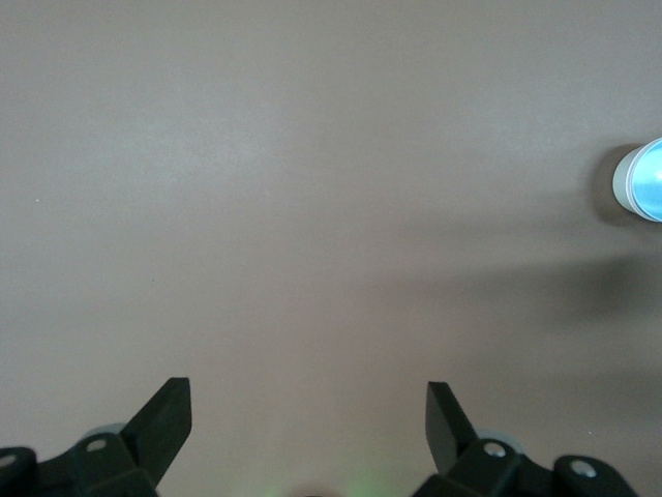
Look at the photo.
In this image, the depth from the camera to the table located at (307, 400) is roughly 651 millimetres.
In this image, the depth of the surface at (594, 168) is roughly 595 millimetres.
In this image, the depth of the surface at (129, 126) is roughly 582 millimetres.
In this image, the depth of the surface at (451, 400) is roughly 135 millimetres.
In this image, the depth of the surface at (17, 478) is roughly 94 millimetres.
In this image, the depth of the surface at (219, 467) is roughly 669 millimetres.
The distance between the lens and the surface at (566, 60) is 571 millimetres.
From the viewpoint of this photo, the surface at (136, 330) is 632 millimetres away.
